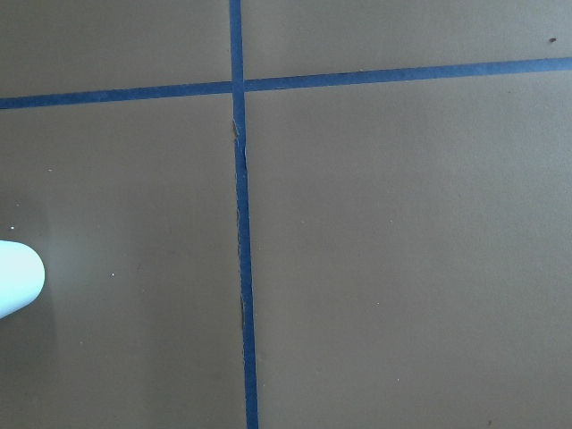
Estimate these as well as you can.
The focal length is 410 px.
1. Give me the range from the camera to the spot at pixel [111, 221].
35.8 centimetres
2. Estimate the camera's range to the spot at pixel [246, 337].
34.9 centimetres
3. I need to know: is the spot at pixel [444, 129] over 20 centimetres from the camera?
yep
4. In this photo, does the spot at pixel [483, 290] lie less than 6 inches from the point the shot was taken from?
nope
